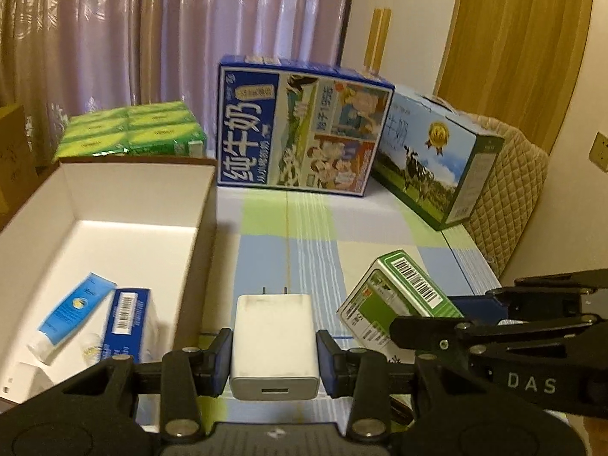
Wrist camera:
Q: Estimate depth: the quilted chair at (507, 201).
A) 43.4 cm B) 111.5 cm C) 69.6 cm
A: C)
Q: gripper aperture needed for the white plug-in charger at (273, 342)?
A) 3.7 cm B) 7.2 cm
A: A)
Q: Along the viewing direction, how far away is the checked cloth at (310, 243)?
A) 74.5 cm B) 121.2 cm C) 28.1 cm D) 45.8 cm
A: D)
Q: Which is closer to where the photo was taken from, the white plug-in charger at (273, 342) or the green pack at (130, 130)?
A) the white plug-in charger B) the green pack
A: A)
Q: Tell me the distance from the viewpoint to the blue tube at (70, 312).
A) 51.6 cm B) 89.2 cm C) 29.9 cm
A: C)
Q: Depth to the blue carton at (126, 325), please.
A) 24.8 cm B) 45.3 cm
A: A)
